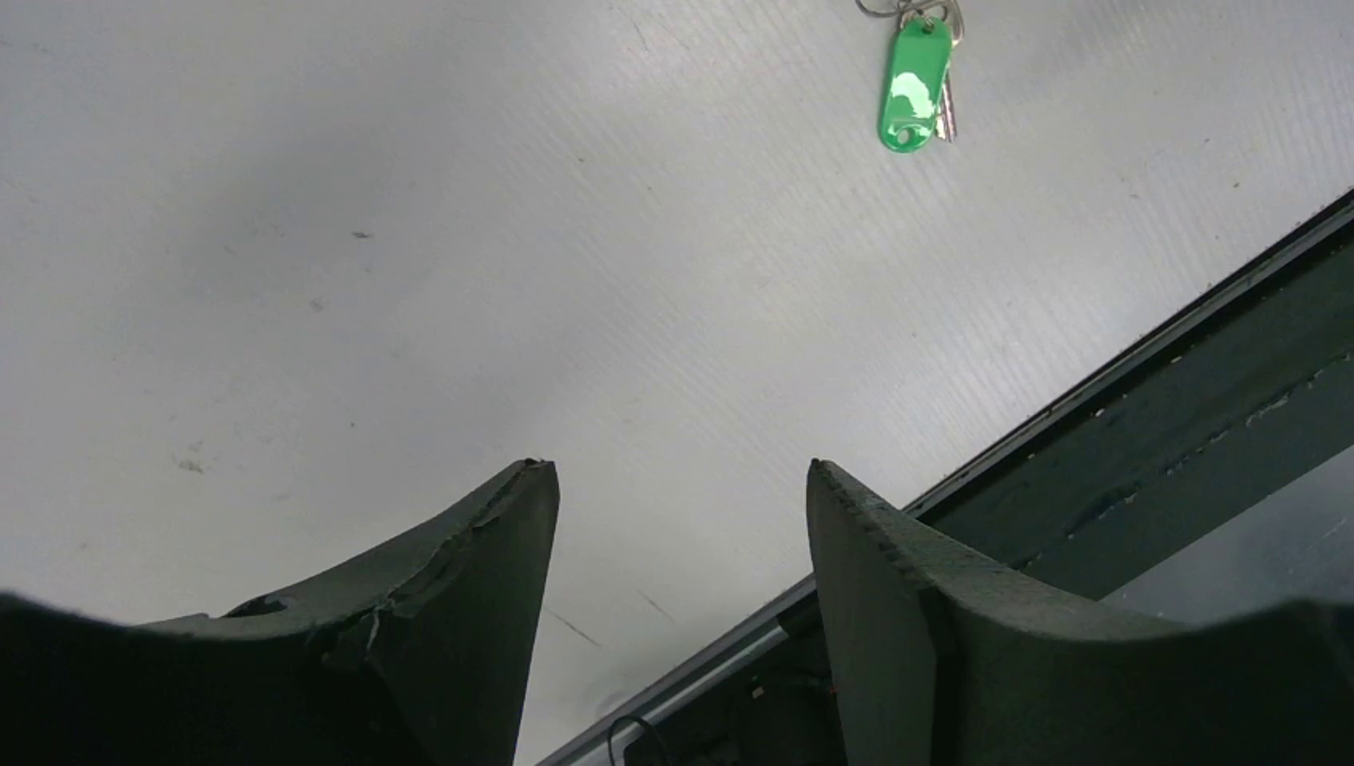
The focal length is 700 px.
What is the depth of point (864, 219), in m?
0.289
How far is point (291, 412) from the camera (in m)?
0.295
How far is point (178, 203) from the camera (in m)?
0.253
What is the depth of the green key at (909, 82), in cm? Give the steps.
Actual size ≈ 2.2 cm
Edges: (886, 78), (941, 89)
Size in the image = sqrt((941 - 886)^2 + (89 - 78)^2) = 56 px
Distance = focal length * actual size / size in the image = 700 * 2.2 / 56 = 27.5 cm
